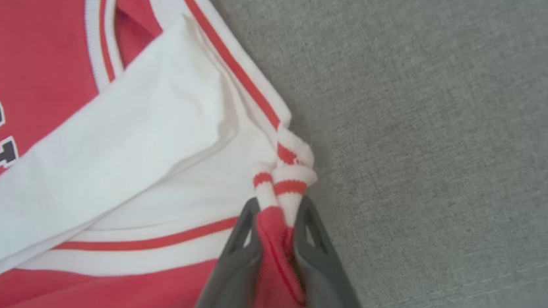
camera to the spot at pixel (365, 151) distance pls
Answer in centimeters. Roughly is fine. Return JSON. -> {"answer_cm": 12}
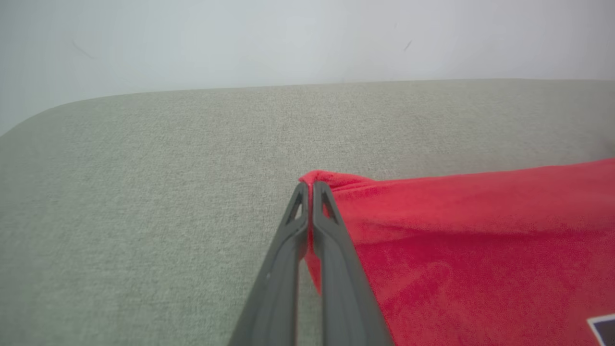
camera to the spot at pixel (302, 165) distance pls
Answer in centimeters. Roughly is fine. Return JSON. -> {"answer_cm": 19}
